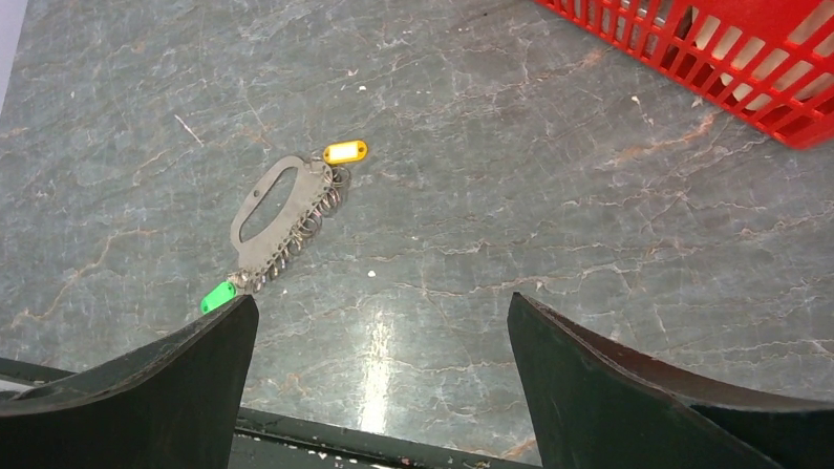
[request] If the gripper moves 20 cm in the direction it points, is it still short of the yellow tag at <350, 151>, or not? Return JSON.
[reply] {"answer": true}
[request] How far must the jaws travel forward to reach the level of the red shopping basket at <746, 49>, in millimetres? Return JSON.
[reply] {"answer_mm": 207}
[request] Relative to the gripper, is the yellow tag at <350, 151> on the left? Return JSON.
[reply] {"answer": true}
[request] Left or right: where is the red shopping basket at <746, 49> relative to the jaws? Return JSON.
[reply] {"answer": "right"}
